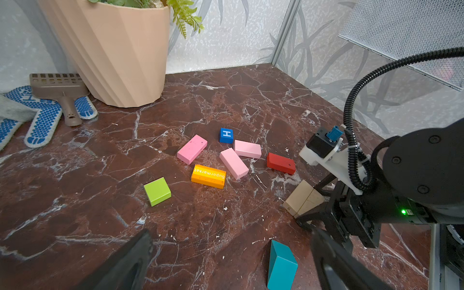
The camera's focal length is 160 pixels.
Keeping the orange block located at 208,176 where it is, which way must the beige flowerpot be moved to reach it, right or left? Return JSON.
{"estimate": "right"}

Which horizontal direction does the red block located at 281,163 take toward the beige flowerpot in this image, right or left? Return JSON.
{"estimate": "left"}

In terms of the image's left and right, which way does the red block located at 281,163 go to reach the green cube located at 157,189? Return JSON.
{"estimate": "left"}

